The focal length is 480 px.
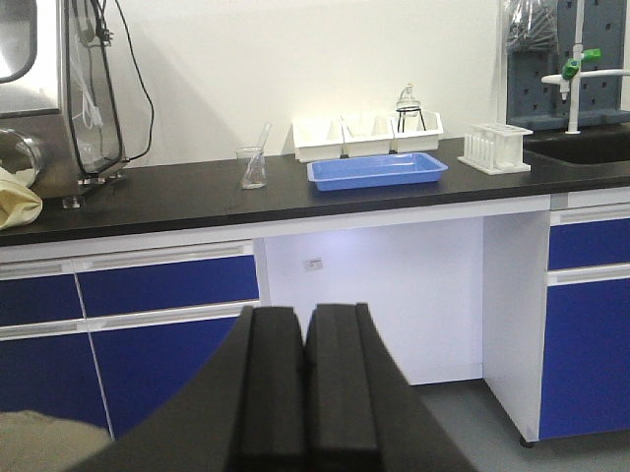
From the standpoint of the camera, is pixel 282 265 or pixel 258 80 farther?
pixel 258 80

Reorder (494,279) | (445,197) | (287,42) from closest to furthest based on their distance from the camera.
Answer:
(445,197) → (494,279) → (287,42)

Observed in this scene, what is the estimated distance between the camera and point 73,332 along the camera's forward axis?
109.2 cm

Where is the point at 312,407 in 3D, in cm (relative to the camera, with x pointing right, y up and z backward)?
(0.1, -3.2, -8.0)

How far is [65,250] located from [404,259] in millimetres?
918

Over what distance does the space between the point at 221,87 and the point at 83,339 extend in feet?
3.069

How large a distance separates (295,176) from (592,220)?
2.345 ft

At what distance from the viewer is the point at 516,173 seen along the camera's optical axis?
3.747 ft

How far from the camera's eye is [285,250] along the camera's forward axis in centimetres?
144.3

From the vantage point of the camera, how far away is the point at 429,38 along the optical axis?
1648 mm

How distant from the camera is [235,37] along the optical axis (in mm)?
1617

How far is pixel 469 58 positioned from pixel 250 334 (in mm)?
1760

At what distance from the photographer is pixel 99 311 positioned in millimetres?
1084

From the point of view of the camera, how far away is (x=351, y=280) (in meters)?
1.478

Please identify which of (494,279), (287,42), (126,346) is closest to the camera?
(126,346)

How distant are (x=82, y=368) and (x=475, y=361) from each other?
1.162 metres

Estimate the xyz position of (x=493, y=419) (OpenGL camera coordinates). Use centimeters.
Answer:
(55.1, -60.5, -145.3)

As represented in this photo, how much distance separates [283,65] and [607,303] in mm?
1169

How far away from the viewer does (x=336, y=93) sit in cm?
168.3

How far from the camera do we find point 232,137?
170.9 cm

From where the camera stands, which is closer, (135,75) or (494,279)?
(494,279)

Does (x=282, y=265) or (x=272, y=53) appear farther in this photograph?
(x=272, y=53)

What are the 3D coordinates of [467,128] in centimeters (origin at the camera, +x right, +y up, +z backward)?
(56.8, 30.9, -173.7)
